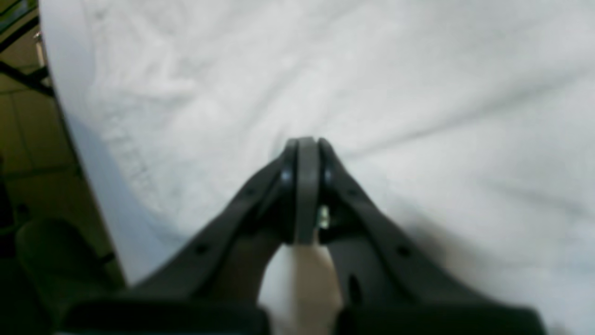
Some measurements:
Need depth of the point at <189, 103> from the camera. roughly 5.4 in
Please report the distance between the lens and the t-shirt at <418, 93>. roughly 3.7 in
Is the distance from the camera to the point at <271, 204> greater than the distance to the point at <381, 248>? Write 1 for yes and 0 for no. 1
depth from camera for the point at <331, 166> roughly 3.9 in
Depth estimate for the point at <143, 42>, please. roughly 5.4 in
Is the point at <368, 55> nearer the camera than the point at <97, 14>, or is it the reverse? the point at <368, 55>
